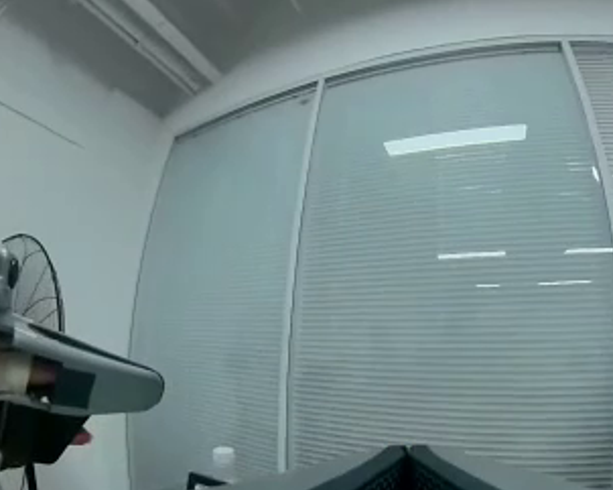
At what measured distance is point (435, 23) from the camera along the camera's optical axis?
48.97 inches

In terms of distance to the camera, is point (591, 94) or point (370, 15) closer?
point (591, 94)

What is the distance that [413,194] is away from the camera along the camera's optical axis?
3.243 feet

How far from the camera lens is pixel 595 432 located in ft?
1.481

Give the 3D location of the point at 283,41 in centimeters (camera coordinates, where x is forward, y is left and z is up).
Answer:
(179.1, 19.9, 120.7)

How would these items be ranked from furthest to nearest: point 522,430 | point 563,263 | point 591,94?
point 591,94 → point 563,263 → point 522,430

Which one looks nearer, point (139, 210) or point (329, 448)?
point (329, 448)

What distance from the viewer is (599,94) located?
28.67 inches

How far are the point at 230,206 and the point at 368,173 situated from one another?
0.672 metres

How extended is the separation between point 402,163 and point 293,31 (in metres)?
1.314

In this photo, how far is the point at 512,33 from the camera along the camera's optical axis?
3.314 ft

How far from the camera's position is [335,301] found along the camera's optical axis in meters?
1.013

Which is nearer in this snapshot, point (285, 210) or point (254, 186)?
point (285, 210)

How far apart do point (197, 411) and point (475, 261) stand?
122.9 centimetres

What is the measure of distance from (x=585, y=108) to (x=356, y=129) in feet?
2.815

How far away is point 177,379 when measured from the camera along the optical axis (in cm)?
133.3

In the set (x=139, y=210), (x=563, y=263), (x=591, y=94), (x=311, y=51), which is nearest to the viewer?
(x=563, y=263)

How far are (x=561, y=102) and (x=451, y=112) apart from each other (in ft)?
1.309

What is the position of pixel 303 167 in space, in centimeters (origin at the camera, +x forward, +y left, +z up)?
(128.8, 1.8, 31.1)

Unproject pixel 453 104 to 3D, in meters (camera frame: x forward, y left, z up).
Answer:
(1.029, -0.507, 0.544)

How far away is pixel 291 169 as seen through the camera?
1341mm

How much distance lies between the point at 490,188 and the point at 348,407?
0.829 m

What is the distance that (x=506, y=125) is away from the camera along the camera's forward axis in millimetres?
888
